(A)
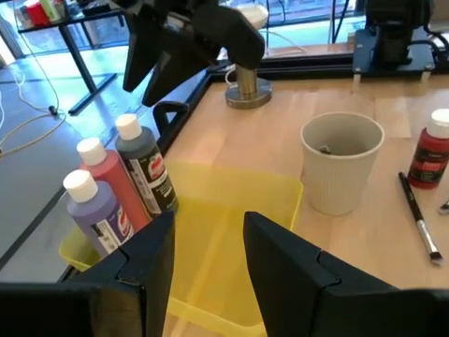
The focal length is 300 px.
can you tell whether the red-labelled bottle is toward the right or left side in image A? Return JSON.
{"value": "right"}

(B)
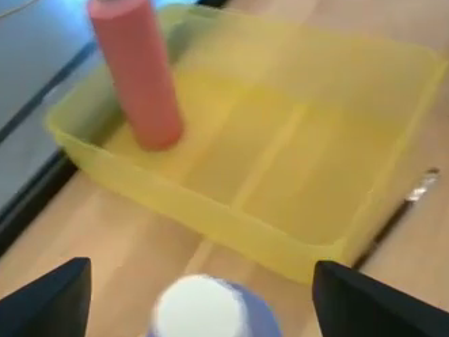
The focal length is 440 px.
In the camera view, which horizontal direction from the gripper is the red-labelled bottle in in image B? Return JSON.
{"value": "left"}

